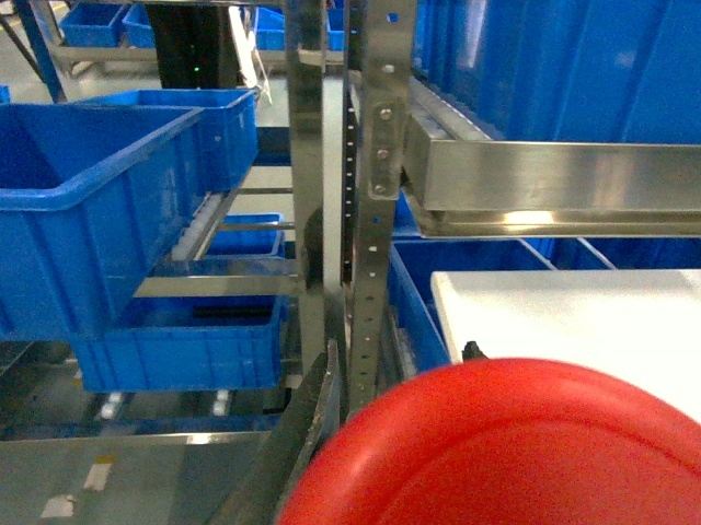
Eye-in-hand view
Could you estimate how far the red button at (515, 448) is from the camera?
Depth: 6.1 centimeters.
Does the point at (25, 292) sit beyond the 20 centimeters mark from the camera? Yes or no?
Yes
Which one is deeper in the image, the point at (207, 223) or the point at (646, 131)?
It would be the point at (207, 223).
